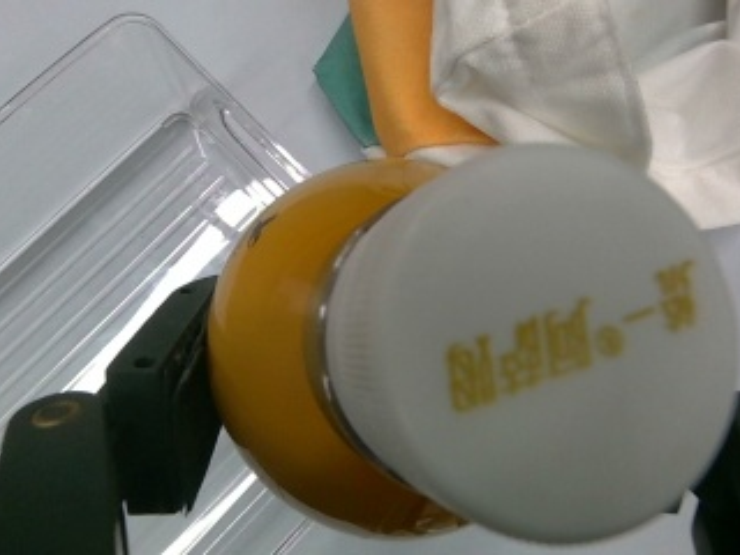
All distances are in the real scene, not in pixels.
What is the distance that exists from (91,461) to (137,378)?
0.01 m

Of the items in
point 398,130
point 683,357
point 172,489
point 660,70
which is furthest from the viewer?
point 660,70

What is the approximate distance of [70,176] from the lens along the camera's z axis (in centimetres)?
21.8

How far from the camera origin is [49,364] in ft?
0.70

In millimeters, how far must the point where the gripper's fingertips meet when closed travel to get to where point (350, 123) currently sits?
127

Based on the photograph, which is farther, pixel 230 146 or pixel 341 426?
pixel 230 146

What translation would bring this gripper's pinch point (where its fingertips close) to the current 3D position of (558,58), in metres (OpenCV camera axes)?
(0.050, -0.068, 0.028)

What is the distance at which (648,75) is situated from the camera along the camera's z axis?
0.22 meters

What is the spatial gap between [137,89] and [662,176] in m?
0.24

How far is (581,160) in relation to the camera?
0.05m

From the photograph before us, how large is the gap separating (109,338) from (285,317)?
7.16 inches

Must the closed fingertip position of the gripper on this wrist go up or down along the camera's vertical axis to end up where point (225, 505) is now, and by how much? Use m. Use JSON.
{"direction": "down", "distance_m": 0.096}

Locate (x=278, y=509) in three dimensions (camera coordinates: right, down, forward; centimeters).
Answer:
(-4.2, 10.7, 22.9)

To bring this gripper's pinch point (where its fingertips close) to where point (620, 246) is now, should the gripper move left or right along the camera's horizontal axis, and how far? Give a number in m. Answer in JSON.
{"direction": "right", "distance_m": 0.022}

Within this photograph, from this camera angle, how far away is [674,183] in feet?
0.72

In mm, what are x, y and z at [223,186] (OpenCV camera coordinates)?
(-69, -43, 231)

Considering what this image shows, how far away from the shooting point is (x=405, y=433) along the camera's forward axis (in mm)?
45

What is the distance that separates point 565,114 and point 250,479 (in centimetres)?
19.6

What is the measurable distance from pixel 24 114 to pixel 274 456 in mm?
225

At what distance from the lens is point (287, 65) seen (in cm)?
24.0

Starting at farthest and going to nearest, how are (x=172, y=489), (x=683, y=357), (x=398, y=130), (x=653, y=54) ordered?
(x=653, y=54) > (x=398, y=130) > (x=172, y=489) > (x=683, y=357)

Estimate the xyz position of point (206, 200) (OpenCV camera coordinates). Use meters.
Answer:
(-0.076, -0.036, 0.229)

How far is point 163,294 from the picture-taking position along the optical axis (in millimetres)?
222

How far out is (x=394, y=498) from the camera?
7.4 centimetres

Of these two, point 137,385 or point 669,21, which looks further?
point 669,21

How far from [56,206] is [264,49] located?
0.12m

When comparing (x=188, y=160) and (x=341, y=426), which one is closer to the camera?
(x=341, y=426)
